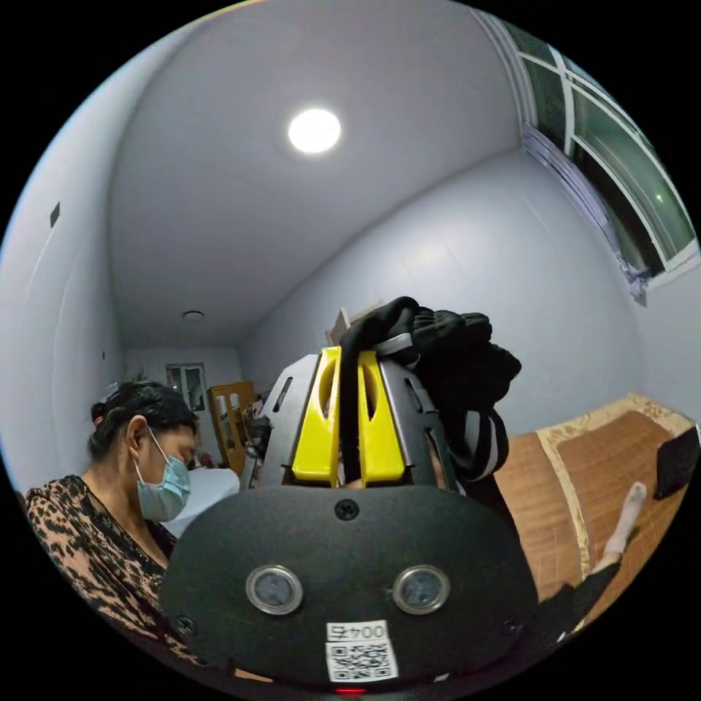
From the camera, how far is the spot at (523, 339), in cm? Roughly 189.1 cm from the viewpoint.
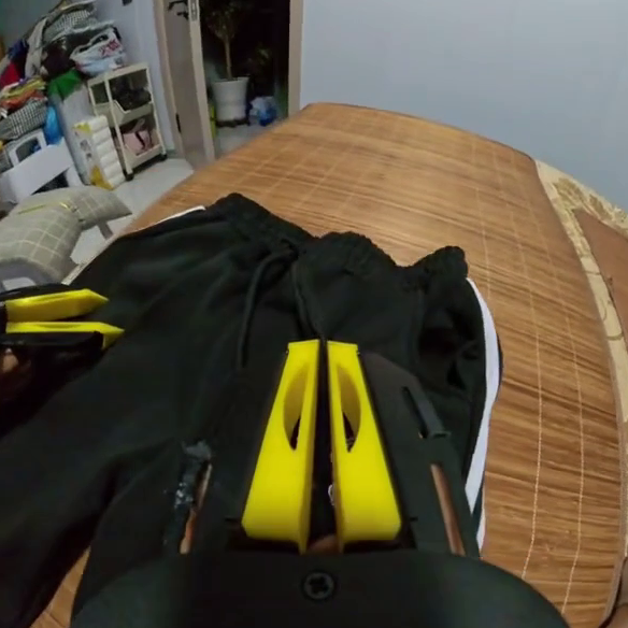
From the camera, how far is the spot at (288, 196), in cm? Roughly 58.2 cm from the viewpoint.
